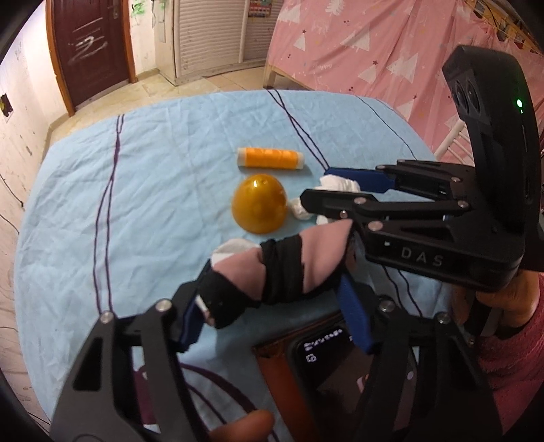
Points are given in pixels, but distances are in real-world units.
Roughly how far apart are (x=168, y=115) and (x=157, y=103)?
0.041m

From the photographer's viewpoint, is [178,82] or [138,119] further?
[178,82]

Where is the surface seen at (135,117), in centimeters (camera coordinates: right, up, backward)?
(-16.9, 11.8, -19.3)

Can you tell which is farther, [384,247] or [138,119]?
[138,119]

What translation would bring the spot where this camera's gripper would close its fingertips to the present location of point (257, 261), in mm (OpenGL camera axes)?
(-8, 13, 35)

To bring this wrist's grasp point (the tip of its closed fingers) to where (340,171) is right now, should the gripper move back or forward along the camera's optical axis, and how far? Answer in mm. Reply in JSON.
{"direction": "forward", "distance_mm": 30}

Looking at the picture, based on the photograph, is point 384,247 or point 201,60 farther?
point 201,60

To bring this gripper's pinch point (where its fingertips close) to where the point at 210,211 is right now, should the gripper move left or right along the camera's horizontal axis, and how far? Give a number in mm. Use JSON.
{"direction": "left", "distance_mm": 47}

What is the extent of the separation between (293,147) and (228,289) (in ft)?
0.522

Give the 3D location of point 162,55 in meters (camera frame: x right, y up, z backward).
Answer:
(-1.146, 1.613, -1.430)

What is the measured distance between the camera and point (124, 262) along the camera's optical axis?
0.115 meters

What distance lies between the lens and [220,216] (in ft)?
0.489

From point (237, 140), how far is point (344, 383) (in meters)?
0.213

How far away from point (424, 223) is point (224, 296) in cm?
9.5

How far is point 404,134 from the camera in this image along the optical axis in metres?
0.276

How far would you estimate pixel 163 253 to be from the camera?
0.126m

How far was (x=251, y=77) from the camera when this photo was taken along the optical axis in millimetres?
1834

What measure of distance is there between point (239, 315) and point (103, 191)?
0.159 m

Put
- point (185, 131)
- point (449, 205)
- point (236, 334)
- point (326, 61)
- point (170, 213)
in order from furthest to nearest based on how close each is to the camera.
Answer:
1. point (326, 61)
2. point (185, 131)
3. point (170, 213)
4. point (236, 334)
5. point (449, 205)

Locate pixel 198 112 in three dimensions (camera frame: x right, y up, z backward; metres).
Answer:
(-0.088, 0.117, -0.208)

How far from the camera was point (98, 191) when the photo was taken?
13.8cm

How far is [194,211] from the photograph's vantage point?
0.147 meters

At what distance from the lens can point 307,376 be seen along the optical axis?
8.3cm

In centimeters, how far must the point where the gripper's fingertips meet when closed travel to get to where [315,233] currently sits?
4.0

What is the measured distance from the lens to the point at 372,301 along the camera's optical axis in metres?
0.078

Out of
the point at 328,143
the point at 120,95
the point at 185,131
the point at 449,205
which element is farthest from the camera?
the point at 120,95

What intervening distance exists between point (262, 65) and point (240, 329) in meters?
2.699
